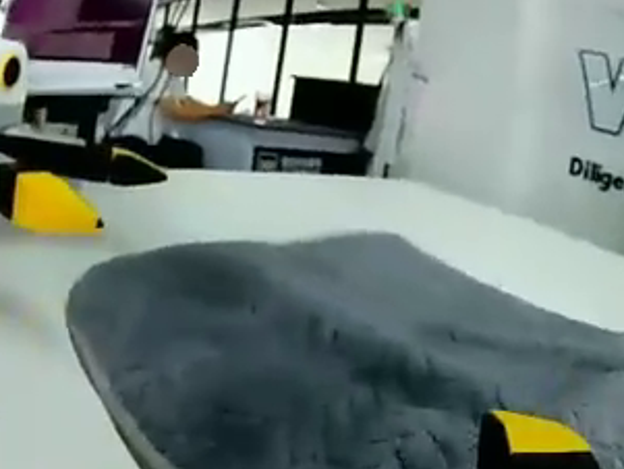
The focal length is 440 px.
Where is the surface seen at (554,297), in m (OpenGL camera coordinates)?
(0.269, -0.070, -0.426)

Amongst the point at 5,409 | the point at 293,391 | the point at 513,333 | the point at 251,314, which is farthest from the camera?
the point at 513,333

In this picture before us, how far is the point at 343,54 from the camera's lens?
3.941 m

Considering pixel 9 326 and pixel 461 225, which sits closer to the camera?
pixel 9 326

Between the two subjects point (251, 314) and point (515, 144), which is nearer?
point (251, 314)

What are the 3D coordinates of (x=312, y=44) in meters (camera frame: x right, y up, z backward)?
(0.056, 1.927, -4.207)

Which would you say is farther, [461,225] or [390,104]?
[390,104]

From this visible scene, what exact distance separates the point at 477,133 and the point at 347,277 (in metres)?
2.436

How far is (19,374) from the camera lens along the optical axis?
161mm

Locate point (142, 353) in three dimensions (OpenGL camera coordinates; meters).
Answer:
(-0.076, -0.056, -0.186)

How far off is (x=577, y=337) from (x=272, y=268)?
10.31 inches

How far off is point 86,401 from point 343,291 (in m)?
0.188

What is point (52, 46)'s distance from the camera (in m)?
0.557

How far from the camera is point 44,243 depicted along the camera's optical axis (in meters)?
0.304

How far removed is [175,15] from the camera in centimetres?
556.4

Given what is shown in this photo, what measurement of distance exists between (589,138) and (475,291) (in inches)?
94.73

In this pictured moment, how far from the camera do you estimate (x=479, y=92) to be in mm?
2429

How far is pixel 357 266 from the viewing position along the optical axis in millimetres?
366

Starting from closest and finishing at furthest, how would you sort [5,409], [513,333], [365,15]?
[5,409]
[513,333]
[365,15]

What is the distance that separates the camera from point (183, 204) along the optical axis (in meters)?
0.497

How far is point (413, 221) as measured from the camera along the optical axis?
655 mm

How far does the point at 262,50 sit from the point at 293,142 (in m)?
2.758

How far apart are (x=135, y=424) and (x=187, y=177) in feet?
1.802
